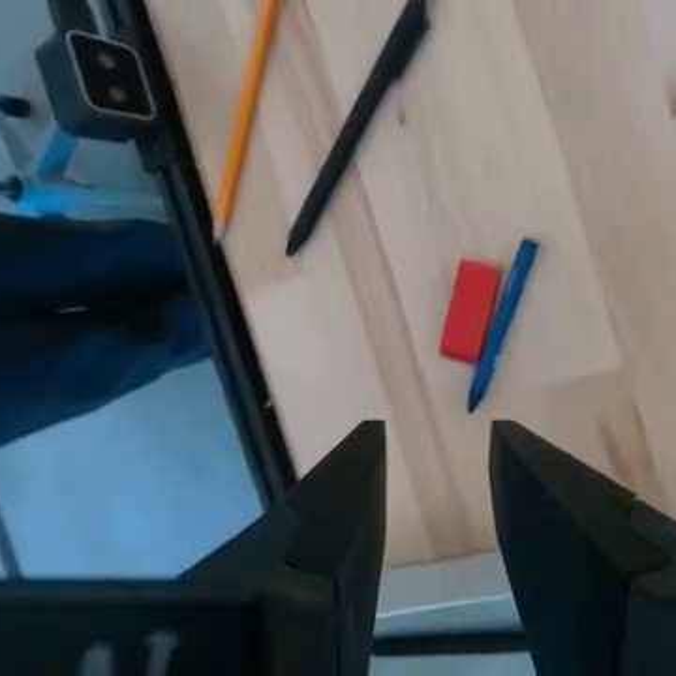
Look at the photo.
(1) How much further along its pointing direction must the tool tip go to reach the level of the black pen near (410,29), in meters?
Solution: ~0.214 m
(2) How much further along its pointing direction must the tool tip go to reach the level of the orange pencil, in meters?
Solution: ~0.249 m
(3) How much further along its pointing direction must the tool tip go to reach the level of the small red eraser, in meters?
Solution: ~0.182 m
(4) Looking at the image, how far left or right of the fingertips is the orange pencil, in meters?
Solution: left: 0.082 m
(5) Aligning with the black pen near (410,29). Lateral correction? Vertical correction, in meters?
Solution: left: 0.001 m / up: 0.089 m
